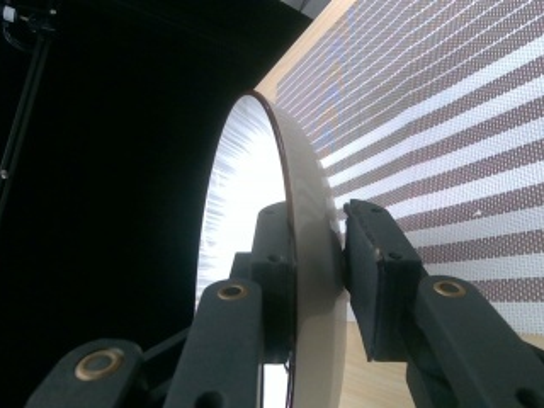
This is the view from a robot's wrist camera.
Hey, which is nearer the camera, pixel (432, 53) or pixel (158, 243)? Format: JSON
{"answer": "pixel (432, 53)"}
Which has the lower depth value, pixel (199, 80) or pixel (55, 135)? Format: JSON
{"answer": "pixel (55, 135)"}
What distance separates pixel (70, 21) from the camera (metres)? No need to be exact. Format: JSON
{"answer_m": 1.3}
